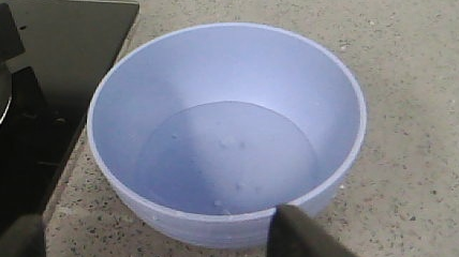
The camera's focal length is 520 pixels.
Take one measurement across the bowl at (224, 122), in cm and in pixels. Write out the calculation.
Actual size: about 14.3 cm
Edge pixels: (118, 195), (341, 62)
Apparent size = sqrt((341 - 118)^2 + (195 - 62)^2) = 260 px
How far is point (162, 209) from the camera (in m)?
0.24
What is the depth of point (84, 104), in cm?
39.9
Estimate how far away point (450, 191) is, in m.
0.31
